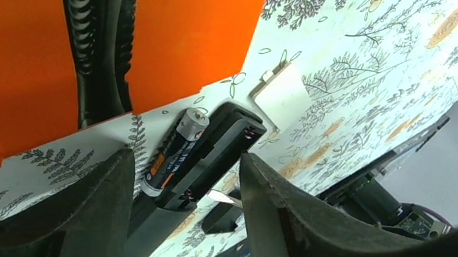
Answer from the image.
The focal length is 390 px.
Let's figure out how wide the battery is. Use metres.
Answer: approximately 0.011 meters
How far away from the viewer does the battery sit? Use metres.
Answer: approximately 0.154 meters
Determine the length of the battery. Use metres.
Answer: approximately 0.042 meters
